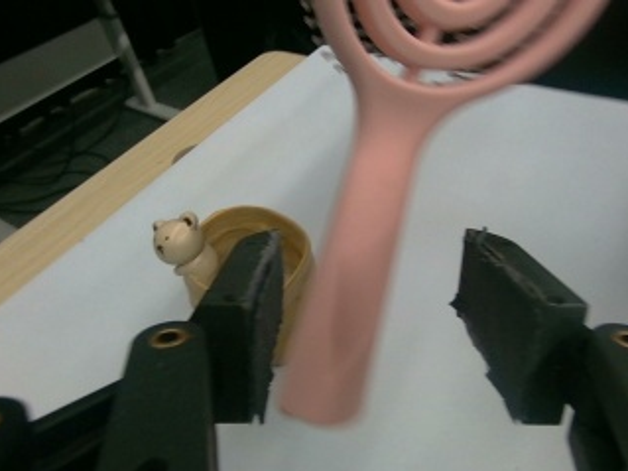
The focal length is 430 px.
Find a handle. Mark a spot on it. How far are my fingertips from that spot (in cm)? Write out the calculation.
Where the fingertips would meet: pixel (371, 264), depth ~ 11.4 cm
Handle: pixel (333, 339), depth ~ 12.5 cm
Ahead = object depth - fingertip depth = 12.5 - 11.4 = 1.1 cm
Right of the fingertips ~ -1.0 cm
Down from the fingertips ~ 2.3 cm
Total distance = sqrt(ahead**2 + right**2 + down**2) = sqrt(1.1**2 + (-1.0)**2 + 2.3**2) = 2.7 cm
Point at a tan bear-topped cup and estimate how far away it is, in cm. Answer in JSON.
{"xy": [235, 221], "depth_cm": 27.3}
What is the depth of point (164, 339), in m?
0.069
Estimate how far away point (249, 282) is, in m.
0.079
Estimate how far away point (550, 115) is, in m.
0.445
